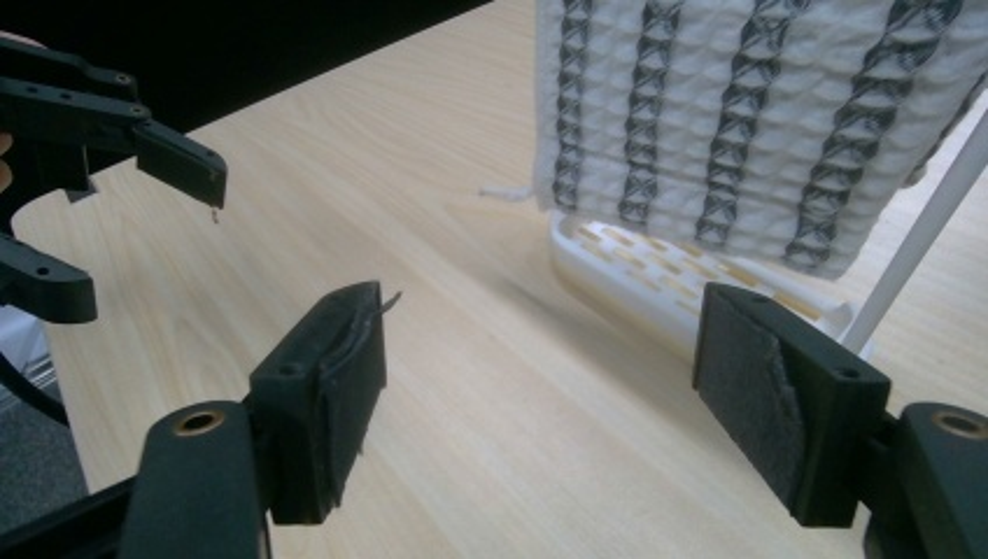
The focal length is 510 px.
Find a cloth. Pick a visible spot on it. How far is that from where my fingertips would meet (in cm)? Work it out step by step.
Where the fingertips would meet: at (533, 309), depth ≈ 11.2 cm
Cloth: at (746, 117), depth ≈ 17.0 cm
Ahead = object depth - fingertip depth = 17.0 - 11.2 = 5.8 cm
Right of the fingertips ≈ 7.7 cm
Down from the fingertips ≈ -6.1 cm
Straight-line distance = sqrt(ahead^2 + right^2 + down^2) = sqrt(5.8^2 + 7.7^2 + (-6.1)^2) = 11.4 cm
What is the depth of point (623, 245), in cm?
28.4
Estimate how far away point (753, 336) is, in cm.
8.1
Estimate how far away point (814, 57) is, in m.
0.147
